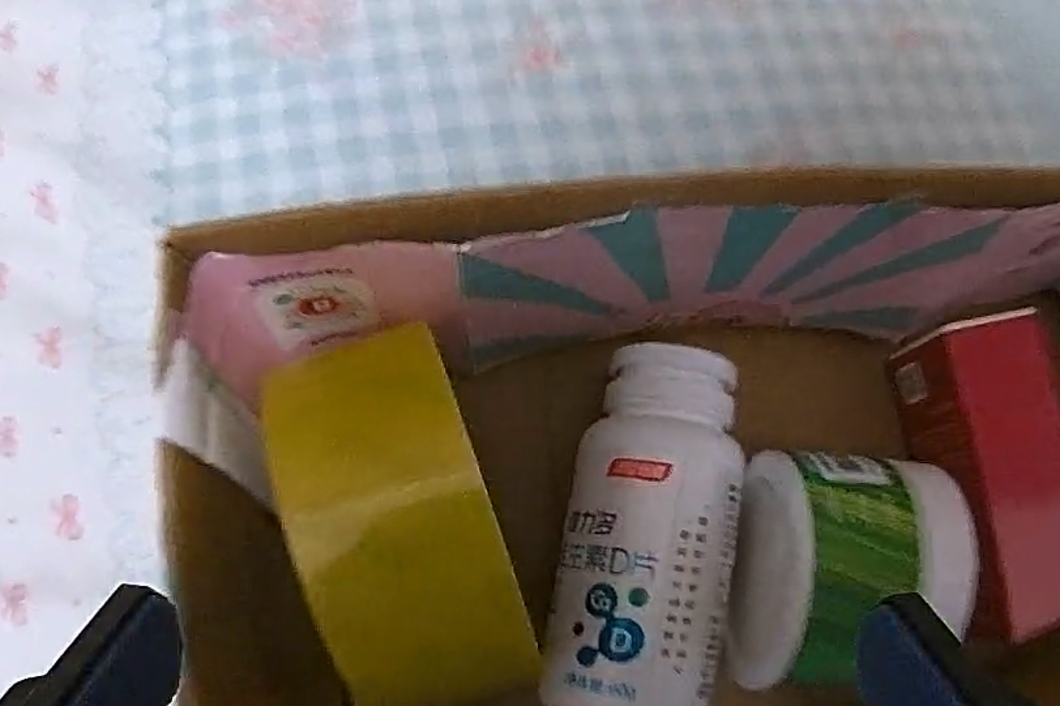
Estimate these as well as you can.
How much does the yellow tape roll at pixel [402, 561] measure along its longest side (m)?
0.085
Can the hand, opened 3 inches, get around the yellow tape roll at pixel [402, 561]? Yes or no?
yes
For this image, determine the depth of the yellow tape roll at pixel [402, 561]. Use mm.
159
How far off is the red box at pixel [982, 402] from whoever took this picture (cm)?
22.1
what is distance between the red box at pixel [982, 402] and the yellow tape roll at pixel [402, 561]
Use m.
0.183
